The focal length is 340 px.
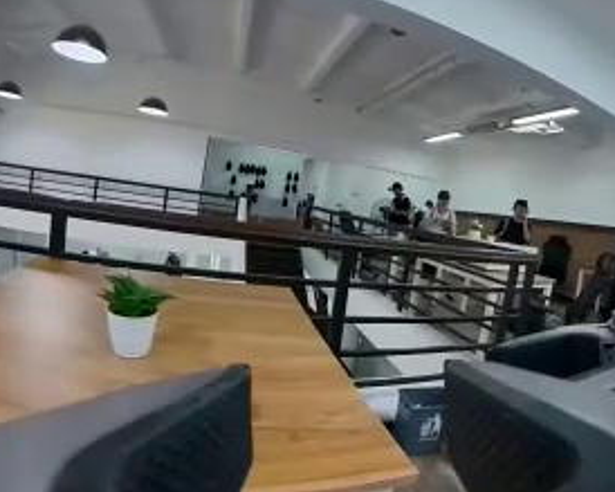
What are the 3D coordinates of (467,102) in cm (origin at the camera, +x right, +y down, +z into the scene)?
(274.7, -245.6, 507.8)

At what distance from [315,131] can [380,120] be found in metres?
1.285

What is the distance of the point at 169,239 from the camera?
5821 mm

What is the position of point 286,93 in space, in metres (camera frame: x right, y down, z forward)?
(-0.457, -2.940, 6.143)

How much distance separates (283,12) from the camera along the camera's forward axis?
401.0cm

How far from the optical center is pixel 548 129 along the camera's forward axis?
162.64 inches

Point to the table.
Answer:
(12, 362)

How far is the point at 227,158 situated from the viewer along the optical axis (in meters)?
6.355

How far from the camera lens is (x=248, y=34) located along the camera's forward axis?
4.606m

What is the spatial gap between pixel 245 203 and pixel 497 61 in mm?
5383

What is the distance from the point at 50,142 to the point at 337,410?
24.781ft

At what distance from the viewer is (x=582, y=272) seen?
4071 millimetres

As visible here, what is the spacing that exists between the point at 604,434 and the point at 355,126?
6.635m

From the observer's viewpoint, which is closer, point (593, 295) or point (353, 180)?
point (593, 295)

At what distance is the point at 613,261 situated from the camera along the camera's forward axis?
1895 millimetres

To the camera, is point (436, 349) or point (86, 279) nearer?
point (86, 279)

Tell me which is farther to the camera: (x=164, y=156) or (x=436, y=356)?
(x=164, y=156)

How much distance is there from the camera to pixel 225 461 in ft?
0.270
